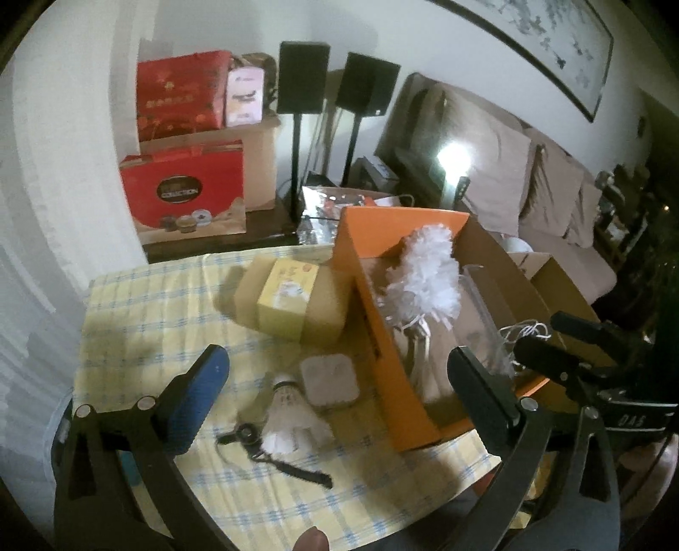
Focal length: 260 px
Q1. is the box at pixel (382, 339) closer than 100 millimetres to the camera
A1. nope

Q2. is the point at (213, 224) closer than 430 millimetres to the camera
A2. nope

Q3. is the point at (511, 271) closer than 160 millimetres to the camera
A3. nope

